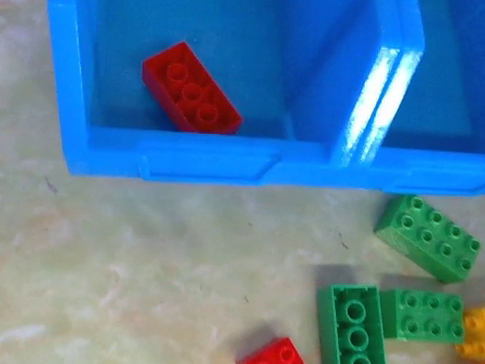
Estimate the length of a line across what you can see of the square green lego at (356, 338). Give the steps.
Real size: about 3.6 cm
Edges: (321, 342), (383, 335)
Size in pixels = sqrt((383 - 321)^2 + (342 - 335)^2) = 62 px
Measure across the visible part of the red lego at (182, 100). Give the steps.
Real size: about 3.5 cm
Edges: (167, 113), (212, 79)
Size in pixels = sqrt((212 - 167)^2 + (113 - 79)^2) = 56 px
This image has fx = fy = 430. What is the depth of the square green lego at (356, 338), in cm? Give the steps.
Depth = focal length * real size / size in pixels = 430 * 3.6 / 62 = 25.0 cm
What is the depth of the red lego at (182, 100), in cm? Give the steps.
Depth = focal length * real size / size in pixels = 430 * 3.5 / 56 = 26.9 cm
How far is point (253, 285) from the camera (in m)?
0.268
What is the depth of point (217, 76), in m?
0.292
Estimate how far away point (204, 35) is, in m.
0.297
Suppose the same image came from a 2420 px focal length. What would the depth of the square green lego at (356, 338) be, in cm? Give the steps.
Depth = focal length * real size / size in pixels = 2420 * 3.6 / 62 = 140.5 cm
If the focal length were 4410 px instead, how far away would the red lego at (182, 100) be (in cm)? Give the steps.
Depth = focal length * real size / size in pixels = 4410 * 3.5 / 56 = 275.6 cm
